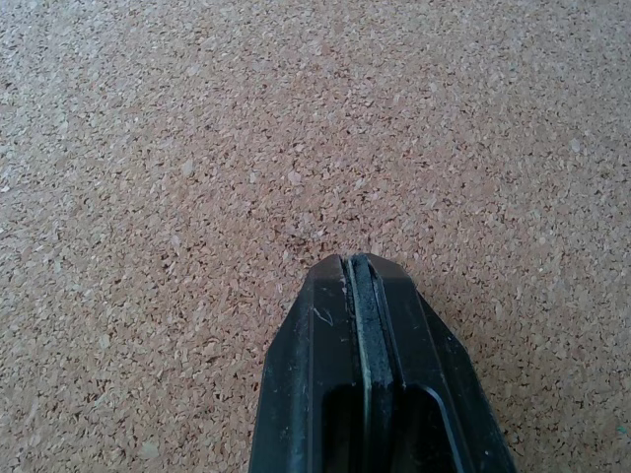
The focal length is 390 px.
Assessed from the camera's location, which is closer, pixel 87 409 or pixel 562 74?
pixel 87 409

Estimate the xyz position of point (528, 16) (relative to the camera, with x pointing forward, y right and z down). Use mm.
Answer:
(141, 79, -82)

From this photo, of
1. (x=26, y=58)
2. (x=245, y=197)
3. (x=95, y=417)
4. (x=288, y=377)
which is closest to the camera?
(x=288, y=377)

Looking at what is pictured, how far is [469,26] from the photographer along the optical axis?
139 millimetres

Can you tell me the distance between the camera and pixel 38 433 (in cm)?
9.3

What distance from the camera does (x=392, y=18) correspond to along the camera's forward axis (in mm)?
141

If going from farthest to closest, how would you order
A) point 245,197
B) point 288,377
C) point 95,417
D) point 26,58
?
point 26,58 > point 245,197 > point 95,417 > point 288,377

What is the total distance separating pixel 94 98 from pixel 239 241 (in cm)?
7.4

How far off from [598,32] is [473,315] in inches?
4.64

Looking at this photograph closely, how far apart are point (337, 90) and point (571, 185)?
0.078m

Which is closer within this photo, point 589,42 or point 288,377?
point 288,377

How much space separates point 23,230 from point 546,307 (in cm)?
14.9

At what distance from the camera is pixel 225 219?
11.3cm

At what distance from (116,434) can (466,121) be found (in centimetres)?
13.2

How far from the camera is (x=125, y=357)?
99 millimetres

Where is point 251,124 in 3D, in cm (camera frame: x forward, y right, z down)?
(12.5, -2.0, -3.7)

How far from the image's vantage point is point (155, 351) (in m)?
0.100

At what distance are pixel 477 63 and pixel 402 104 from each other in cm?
3.3

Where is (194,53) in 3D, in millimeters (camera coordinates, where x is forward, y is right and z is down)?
(136, -42, -65)

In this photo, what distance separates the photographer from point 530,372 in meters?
0.098

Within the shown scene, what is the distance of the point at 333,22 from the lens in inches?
5.52

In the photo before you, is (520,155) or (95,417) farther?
(520,155)

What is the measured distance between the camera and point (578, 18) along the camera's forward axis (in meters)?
0.141
